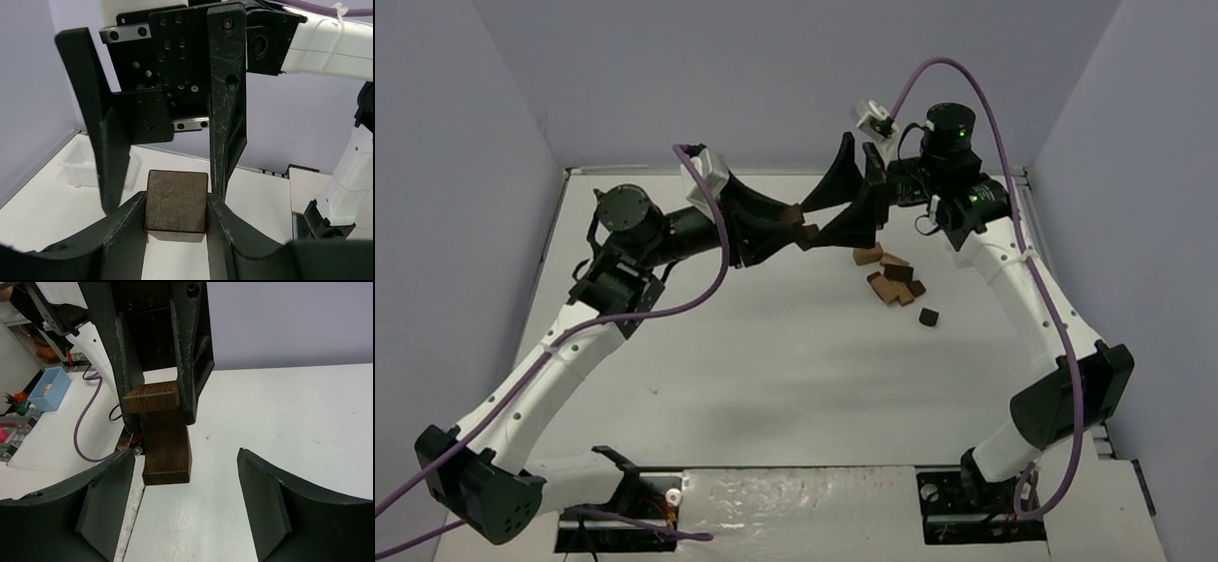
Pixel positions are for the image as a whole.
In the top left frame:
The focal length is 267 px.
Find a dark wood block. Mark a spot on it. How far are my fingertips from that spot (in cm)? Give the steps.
Where the fingertips would meet: pixel (177, 198), depth: about 14.9 cm
Dark wood block: pixel (177, 207), depth: about 12.3 cm
Forward = object depth - fingertip depth = 12.3 - 14.9 = -2.6 cm
Right of the fingertips: about 0.1 cm
Down from the fingertips: about 0.2 cm
Total distance = sqrt(forward^2 + right^2 + down^2) = sqrt((-2.6)^2 + 0.1^2 + 0.2^2) = 2.6 cm
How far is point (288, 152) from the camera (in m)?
0.799
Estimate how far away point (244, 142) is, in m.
0.203
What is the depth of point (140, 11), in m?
0.167
